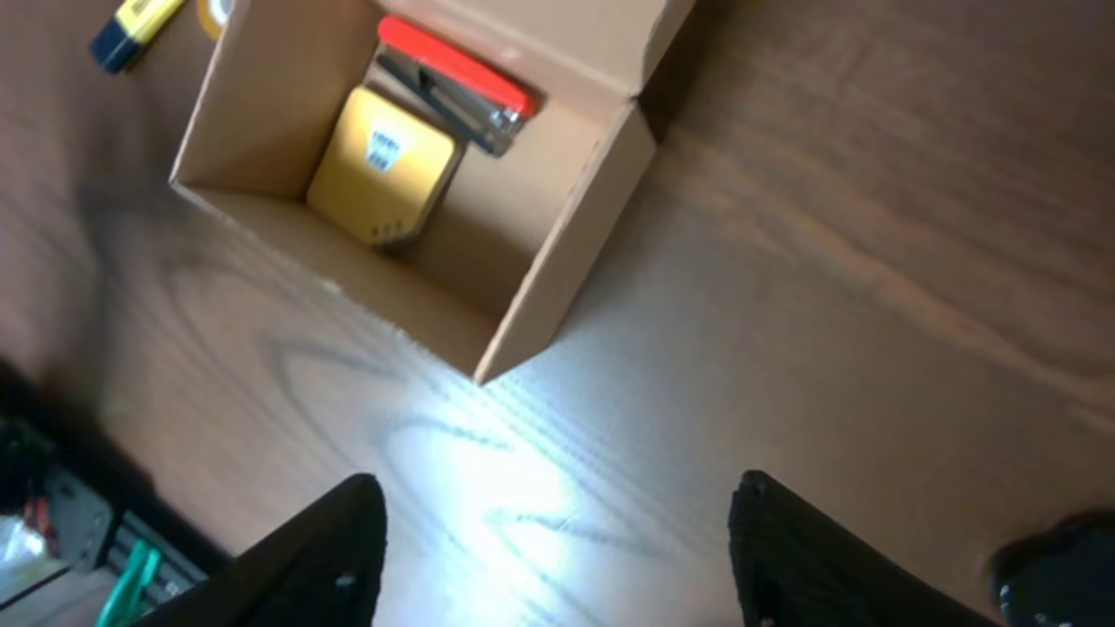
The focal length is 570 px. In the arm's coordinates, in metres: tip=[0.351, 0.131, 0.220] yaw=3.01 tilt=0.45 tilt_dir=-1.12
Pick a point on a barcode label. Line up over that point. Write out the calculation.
Barcode label: at (385, 145)
Going straight down, the gripper lands at: (661, 349)
Gap right in the image ≈ -0.161 m
Gap up in the image ≈ 0.119 m
Image right, in the arm's axes = (cos(yaw), sin(yaw)) = (cos(3.01), sin(3.01)) = (-0.991, 0.131)
Image up, in the arm's axes = (-sin(yaw), cos(yaw)) = (-0.131, -0.991)
Move = gap right × image right + gap up × image up = -0.161 × (-0.991, 0.131) + 0.119 × (-0.131, -0.991) = (0.144, -0.139) m
Goal = tip + move = (0.351, 0.131) + (0.144, -0.139) = (0.495, -0.008) m
Distance to move = √(0.144² + (-0.139)²) = 0.200 m
Lined up already (within 0.02 m)? 0.200 ≥ 0.02, so no
